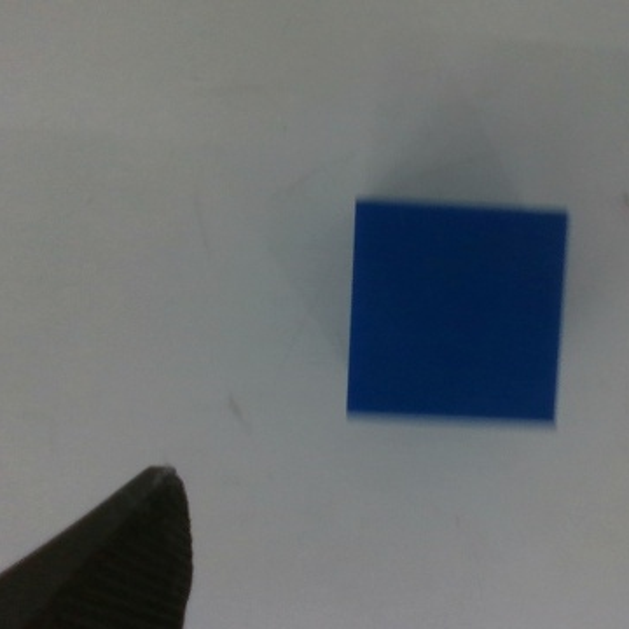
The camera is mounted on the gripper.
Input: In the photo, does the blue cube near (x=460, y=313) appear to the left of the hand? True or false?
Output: false
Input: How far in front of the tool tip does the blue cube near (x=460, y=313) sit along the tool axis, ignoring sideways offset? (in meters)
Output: 0.075 meters
